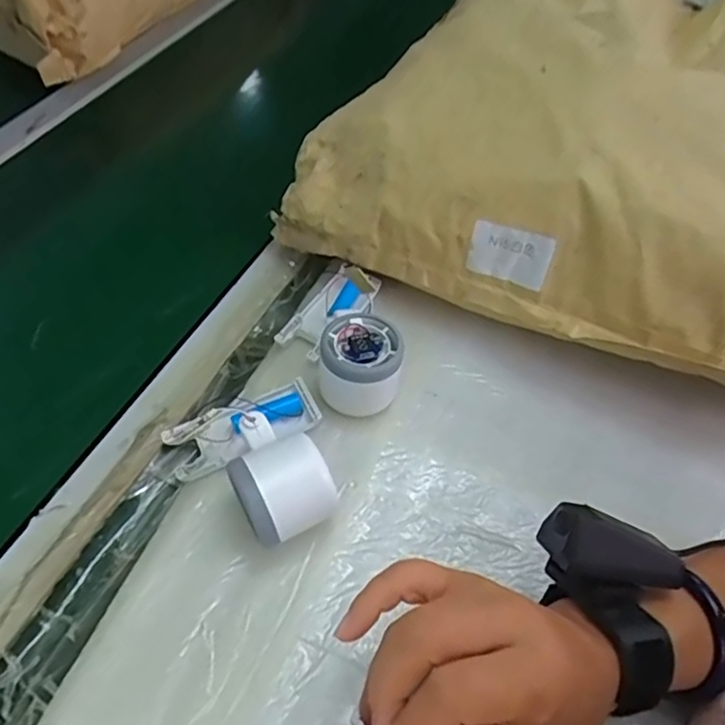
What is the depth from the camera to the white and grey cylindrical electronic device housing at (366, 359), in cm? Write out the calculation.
Opposite edges: (360, 313), (360, 417)
Real size across the line of sight ≈ 7.6 cm
Size in the image = 417 - 313 = 104 px
Focal length ≈ 610 px
Depth = focal length · real size / size in the image = 610 · 7.6 / 104 = 44.6 cm
